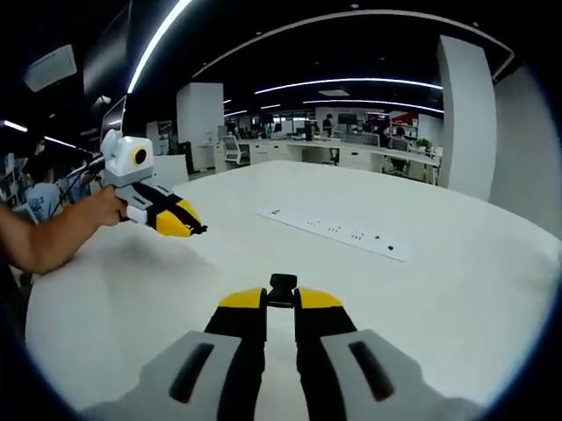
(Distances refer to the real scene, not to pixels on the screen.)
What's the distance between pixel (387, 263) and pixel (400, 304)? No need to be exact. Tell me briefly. Around 0.07 meters.
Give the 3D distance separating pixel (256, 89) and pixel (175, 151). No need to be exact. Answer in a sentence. It's about 3.03 meters.
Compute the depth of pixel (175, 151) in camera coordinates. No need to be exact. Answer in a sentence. That's 4.43 meters.
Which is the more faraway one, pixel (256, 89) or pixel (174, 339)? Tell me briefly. Pixel (256, 89), by depth.
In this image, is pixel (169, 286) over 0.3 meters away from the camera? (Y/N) N.
